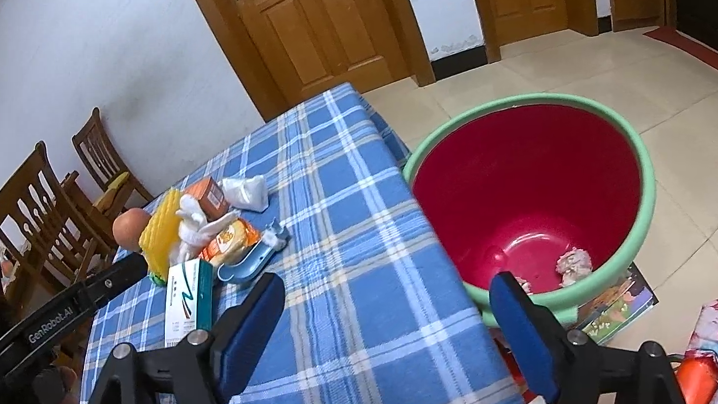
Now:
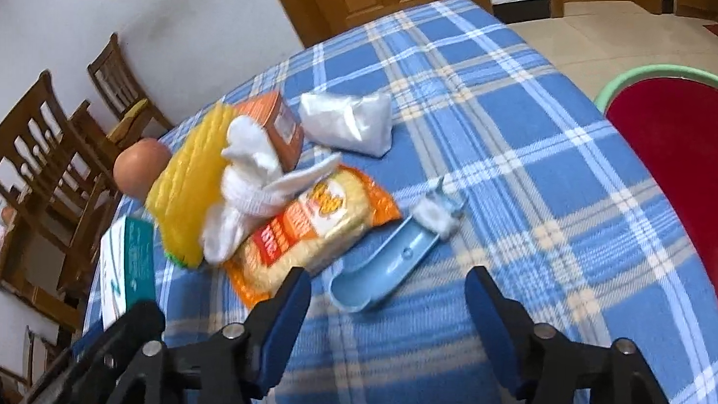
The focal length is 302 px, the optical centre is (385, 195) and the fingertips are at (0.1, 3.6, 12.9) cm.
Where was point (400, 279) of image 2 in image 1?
[256, 271]
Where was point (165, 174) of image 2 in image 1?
[147, 228]
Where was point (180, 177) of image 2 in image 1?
[155, 229]
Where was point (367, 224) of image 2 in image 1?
[245, 246]
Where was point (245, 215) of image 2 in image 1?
[190, 246]
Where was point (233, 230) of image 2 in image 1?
[184, 254]
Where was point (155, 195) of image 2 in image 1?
[143, 238]
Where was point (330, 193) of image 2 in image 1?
[228, 232]
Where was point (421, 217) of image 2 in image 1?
[265, 240]
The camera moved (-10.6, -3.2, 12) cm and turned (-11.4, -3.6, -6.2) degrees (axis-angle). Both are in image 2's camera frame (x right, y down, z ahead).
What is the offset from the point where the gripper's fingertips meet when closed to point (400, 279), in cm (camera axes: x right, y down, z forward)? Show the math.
In image 1: (256, 271)
Lens distortion: too large to triangulate
Estimated depth ≈ 12.7 cm
Right of the camera = (x − centre x) × depth / focal length = (400 − 385) × 12.7 / 302 = 0.6 cm
Down from the camera = (y − centre y) × depth / focal length = (279 − 195) × 12.7 / 302 = 3.5 cm
Offset = (right, down, depth) − fingertips = (0.6, 3.5, 12.7) − (0.1, 3.6, 12.9) = (0.5, -0.1, -0.2) cm
Between the fingers? yes
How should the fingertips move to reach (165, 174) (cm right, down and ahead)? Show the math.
In image 1: (147, 228)
Lens distortion: too large to triangulate
Estimated depth ≈ 11.9 cm
Right of the camera ≈ -10.8 cm
Down from the camera ≈ -1.0 cm
Offset = (right, down, depth) − fingertips = (-10.8, -1.0, 11.9) − (0.1, 3.6, 12.9) = (-10.9, -4.6, -1.0) cm
Between the fingers? no
